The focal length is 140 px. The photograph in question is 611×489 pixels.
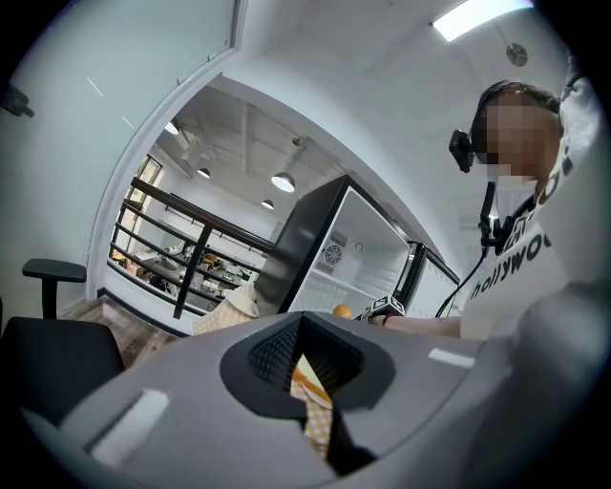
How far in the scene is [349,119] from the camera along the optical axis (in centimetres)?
123.8

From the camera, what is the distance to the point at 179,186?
4.090m

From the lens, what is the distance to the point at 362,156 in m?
1.299

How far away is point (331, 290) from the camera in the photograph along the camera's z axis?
622mm

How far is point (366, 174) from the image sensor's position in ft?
4.767

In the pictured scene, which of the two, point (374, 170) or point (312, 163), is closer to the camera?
point (374, 170)

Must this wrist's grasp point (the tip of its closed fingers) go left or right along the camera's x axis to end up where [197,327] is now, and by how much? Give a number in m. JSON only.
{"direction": "left", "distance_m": 0.345}

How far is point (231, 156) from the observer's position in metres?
3.883

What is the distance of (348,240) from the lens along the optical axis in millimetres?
625

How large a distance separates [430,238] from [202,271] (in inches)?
120.36

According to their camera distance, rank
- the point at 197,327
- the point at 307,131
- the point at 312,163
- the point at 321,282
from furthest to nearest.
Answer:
the point at 312,163, the point at 307,131, the point at 321,282, the point at 197,327

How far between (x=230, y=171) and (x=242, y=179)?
519mm

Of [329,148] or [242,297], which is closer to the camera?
[242,297]

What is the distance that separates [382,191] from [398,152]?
673mm

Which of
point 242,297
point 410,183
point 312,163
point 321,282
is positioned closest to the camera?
point 242,297

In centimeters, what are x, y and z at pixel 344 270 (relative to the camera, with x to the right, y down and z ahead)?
(18.2, 12.5, 63.0)

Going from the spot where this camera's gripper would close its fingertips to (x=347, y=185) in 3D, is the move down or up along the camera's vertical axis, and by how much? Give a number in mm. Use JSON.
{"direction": "up", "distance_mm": 200}

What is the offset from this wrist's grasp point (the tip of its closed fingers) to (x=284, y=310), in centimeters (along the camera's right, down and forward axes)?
(-5.2, 10.6, 20.7)

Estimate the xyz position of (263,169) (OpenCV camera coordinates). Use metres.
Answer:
(-1.304, -2.360, 4.231)

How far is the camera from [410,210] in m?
1.644

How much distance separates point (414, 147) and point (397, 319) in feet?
8.723

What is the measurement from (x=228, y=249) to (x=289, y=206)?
9.718 ft

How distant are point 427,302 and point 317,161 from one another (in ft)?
12.174

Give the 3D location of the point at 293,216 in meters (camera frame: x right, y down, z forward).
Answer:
(-0.041, -0.108, 0.571)

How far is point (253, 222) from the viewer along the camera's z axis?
5.143 meters

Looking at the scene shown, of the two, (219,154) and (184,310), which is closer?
(184,310)

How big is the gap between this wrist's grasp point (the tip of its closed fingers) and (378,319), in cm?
38.2
